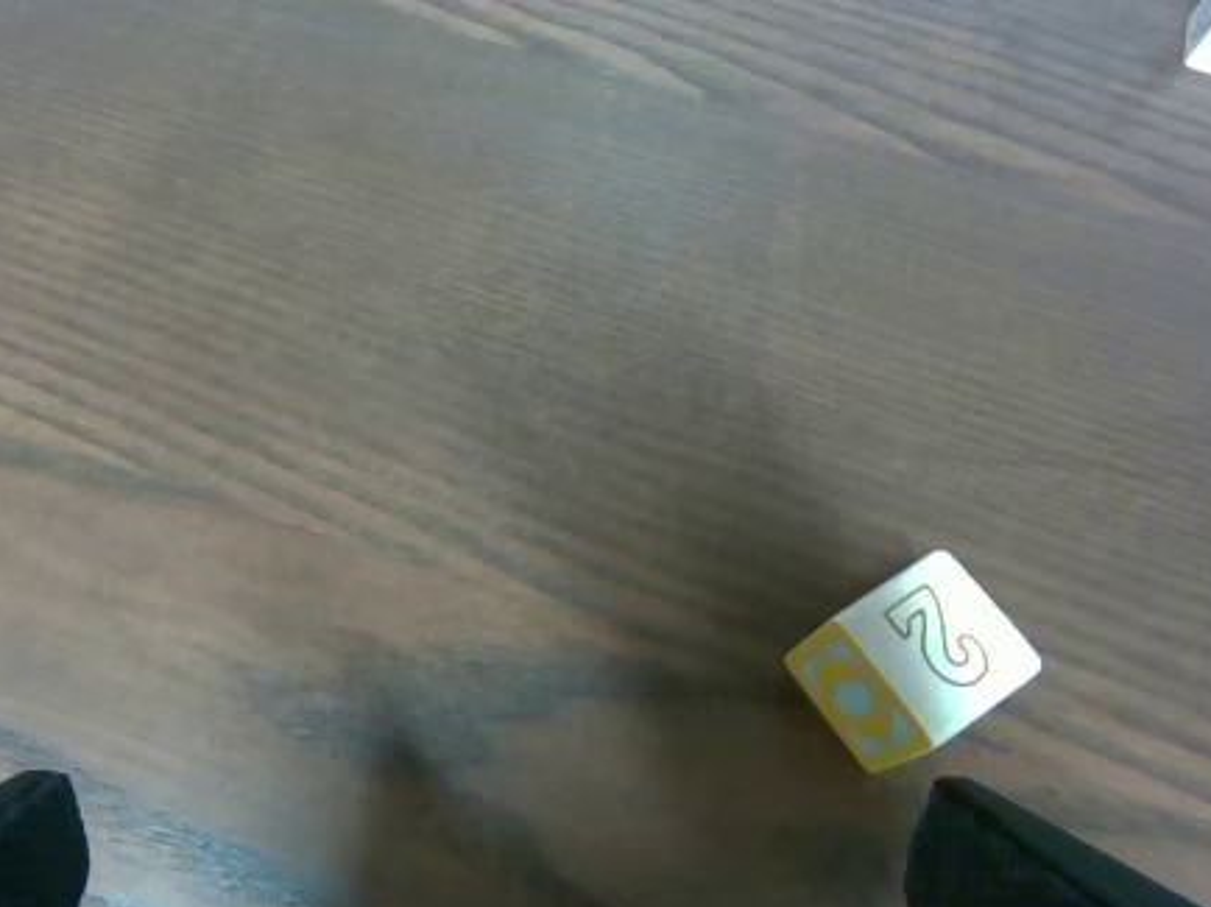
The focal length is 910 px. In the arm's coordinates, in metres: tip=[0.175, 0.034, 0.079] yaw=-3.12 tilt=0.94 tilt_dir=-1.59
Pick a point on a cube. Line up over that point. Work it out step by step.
Cube: at (919, 657)
Spot straight below the gripper: (455, 894)
Gap right in the picture: about 0.086 m
Gap up in the picture: about 0.039 m
Picture right, in the arm's axes = (cos(yaw), sin(yaw)) = (cos(-3.12), sin(-3.12)) = (-1.000, -0.022)
Picture up, in the arm's axes = (-sin(yaw), cos(yaw)) = (0.022, -1.000)
Move = gap right * picture right + gap up * picture up = 0.086 * (-1.000, -0.022) + 0.039 * (0.022, -1.000) = (-0.085, -0.041) m
Goal = tip + move = (0.175, 0.034) + (-0.085, -0.041) = (0.090, -0.007) m
Length of the move = sqrt((-0.085)^2 + (-0.041)^2) = 0.094 m
Lined up to begin with (within 0.02 m)? 0.094 >= 0.02, so no
